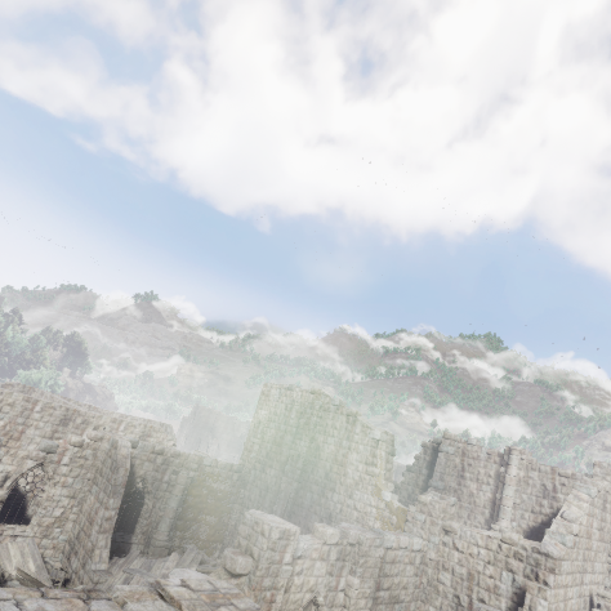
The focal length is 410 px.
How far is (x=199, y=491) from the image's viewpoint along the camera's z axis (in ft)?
85.7

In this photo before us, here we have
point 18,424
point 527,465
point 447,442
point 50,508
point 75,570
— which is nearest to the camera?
point 75,570

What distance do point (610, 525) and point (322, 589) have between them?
17.3 meters

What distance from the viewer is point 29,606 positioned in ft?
14.5

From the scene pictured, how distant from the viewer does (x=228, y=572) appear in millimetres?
11706

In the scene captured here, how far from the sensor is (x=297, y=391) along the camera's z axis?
94.3ft

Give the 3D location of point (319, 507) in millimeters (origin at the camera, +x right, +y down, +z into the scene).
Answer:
(849, 11689, 23318)

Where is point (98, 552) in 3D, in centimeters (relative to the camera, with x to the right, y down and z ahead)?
(-914, 1114, 1868)

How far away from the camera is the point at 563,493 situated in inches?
910

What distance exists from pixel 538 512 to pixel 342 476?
12.0 metres

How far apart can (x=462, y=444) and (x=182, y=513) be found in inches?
748

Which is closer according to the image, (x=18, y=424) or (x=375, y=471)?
(x=375, y=471)

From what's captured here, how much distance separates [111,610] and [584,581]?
70.1 feet

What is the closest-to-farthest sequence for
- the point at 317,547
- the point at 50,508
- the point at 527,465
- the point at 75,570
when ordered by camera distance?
the point at 317,547, the point at 75,570, the point at 50,508, the point at 527,465

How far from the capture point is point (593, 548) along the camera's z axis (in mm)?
18652

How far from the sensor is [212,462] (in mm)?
26778

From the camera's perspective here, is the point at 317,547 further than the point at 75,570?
No

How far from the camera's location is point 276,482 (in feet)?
86.7

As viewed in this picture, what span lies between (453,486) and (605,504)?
9178 millimetres

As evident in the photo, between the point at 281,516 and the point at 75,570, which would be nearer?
the point at 75,570

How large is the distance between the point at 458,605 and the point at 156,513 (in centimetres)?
1683

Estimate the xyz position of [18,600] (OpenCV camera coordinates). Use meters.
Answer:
(-3.02, 3.16, 4.48)

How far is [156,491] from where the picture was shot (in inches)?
959
